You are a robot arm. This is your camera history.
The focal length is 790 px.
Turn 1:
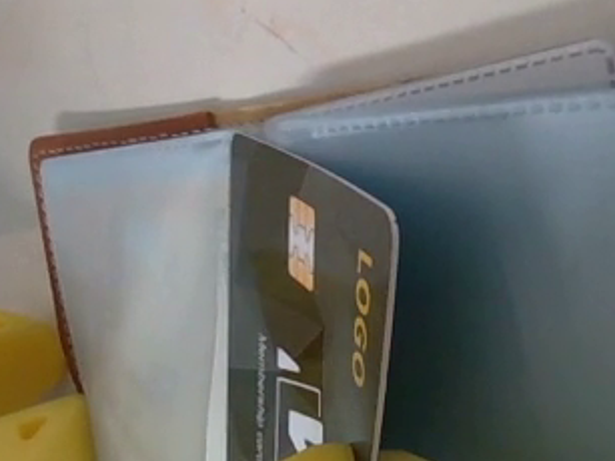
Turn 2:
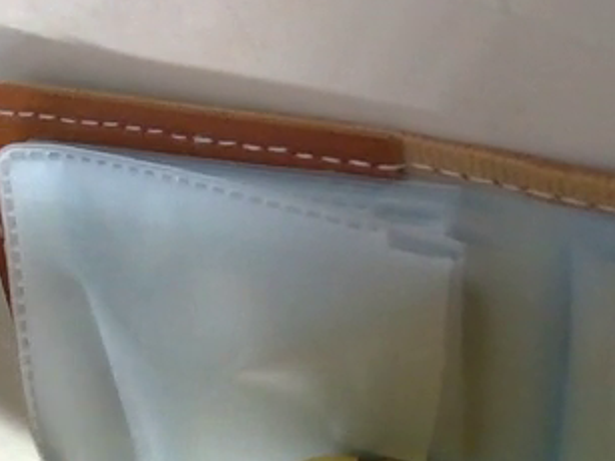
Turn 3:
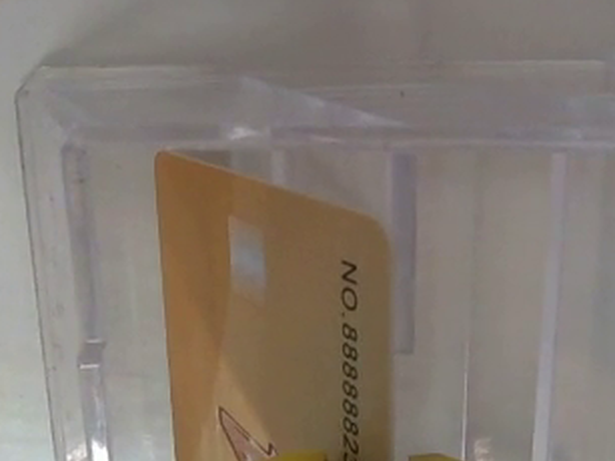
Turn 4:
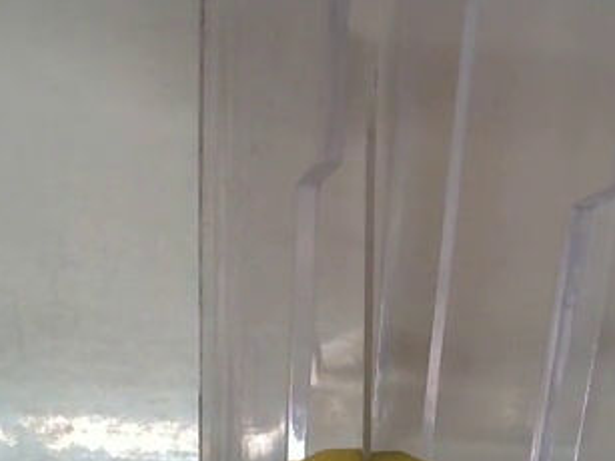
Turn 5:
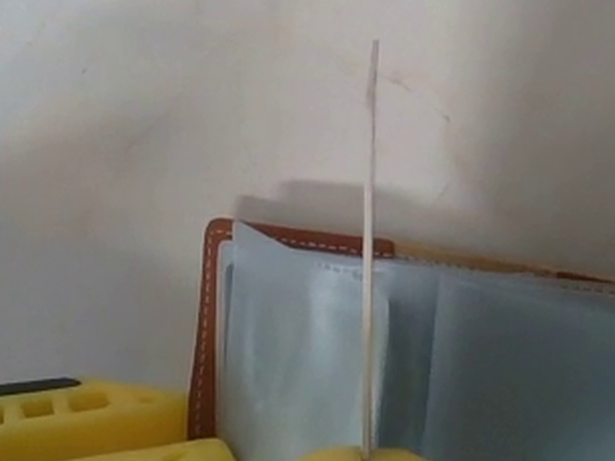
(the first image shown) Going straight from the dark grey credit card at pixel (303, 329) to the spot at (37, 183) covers 91 mm.
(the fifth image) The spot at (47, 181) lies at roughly 298 mm from the camera.
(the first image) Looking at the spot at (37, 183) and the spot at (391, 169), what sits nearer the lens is the spot at (391, 169).
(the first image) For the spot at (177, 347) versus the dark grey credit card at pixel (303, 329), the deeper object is the spot at (177, 347).
